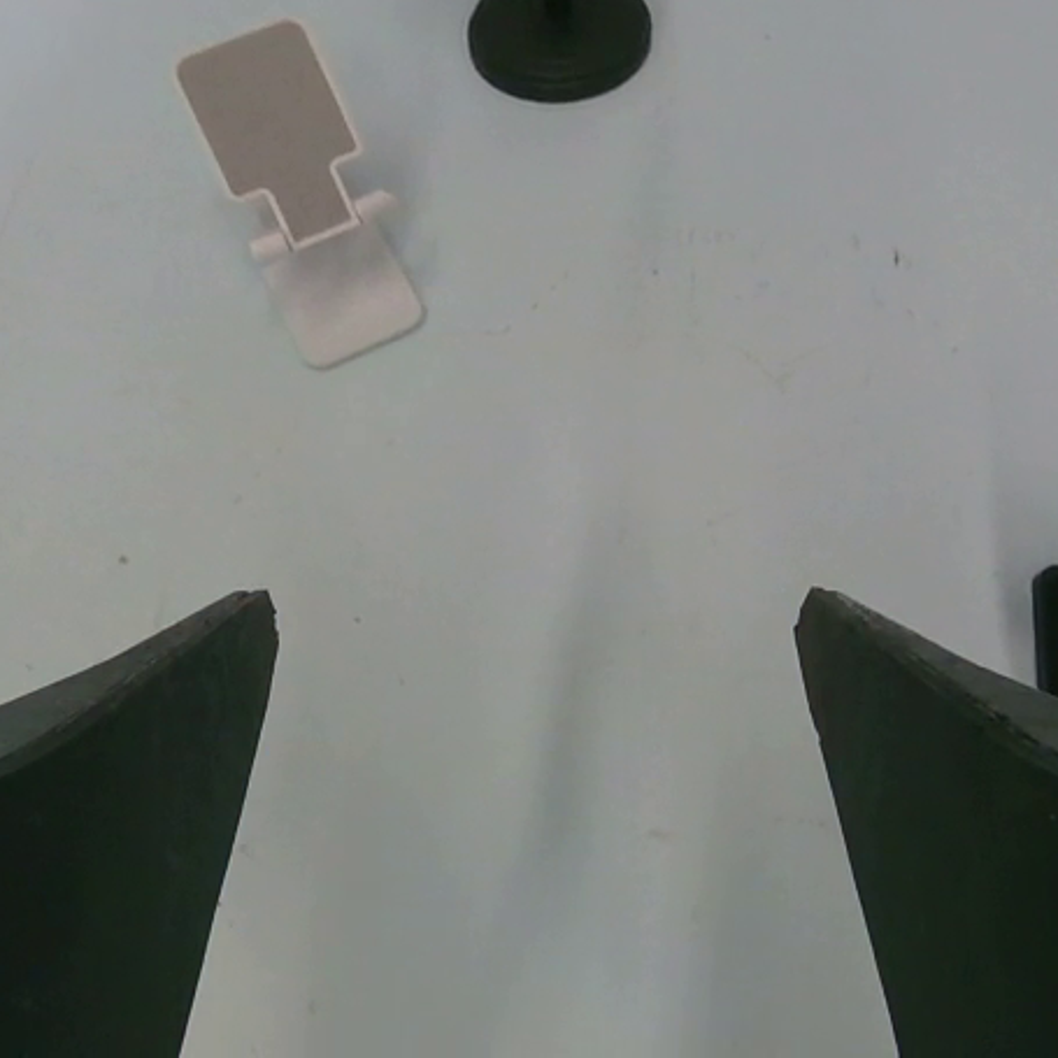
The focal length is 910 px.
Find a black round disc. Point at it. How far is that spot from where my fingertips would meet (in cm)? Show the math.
Where the fingertips would meet: at (533, 610), depth ≈ 14.9 cm
Black round disc: at (547, 59), depth ≈ 52.9 cm
Ahead = object depth - fingertip depth = 52.9 - 14.9 = 38.0 cm
Right of the fingertips ≈ 0.5 cm
Down from the fingertips ≈ -27.9 cm
Total distance = √(ahead² + right² + down²) = √(38.0² + 0.5² + (-27.9)²) = 47.1 cm
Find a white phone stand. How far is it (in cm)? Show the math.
Location: (259, 91)
Edge pixels: (238, 37), (375, 345)
Size in pixels = √((375 - 238)² + (345 - 37)²) = 337 px
True size ≈ 14.8 cm
Depth = focal length · true size / size in pixels = 910 · 14.8 / 337 = 40.0 cm
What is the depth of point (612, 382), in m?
0.442
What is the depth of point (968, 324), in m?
0.446
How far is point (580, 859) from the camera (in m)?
0.348
